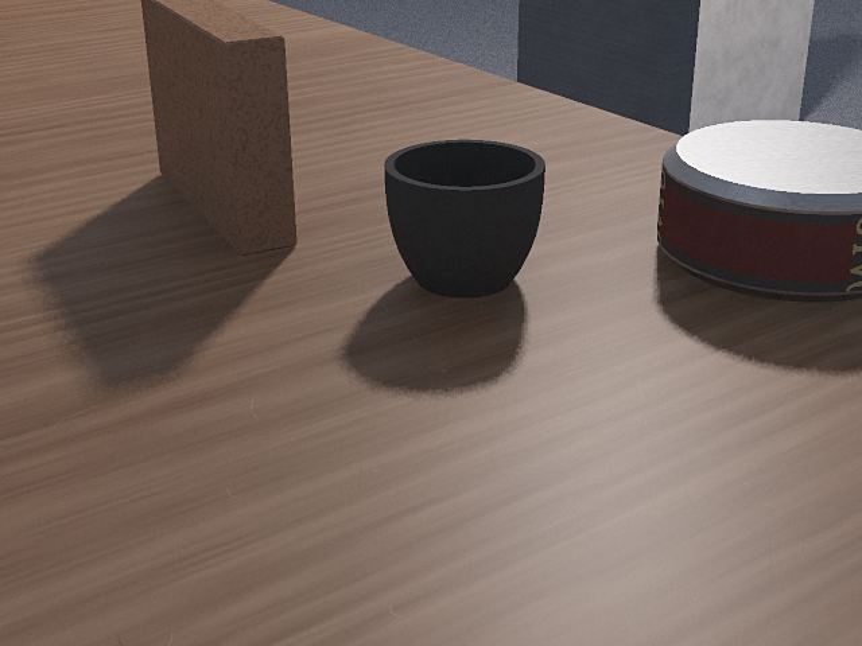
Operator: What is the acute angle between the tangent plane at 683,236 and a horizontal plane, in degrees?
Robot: about 90°
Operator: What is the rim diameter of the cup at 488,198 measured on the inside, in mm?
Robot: about 44 millimetres
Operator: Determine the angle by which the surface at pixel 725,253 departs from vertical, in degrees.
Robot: about 0°
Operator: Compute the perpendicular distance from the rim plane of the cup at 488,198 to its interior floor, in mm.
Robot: about 37 millimetres
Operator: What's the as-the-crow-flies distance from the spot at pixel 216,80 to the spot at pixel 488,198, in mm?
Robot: about 103 millimetres
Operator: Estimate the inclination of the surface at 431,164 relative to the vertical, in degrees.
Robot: about 2°
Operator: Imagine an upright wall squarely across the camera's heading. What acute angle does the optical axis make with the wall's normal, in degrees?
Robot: about 26°
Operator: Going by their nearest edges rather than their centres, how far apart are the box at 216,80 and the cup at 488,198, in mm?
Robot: about 39 millimetres
